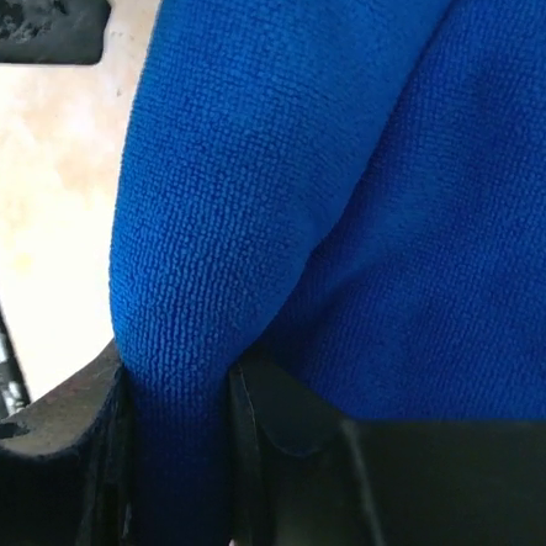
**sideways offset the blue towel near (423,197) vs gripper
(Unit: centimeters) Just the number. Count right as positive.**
5.3

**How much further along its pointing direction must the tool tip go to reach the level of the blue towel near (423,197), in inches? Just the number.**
0.2

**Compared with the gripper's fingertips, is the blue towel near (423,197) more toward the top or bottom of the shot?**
top

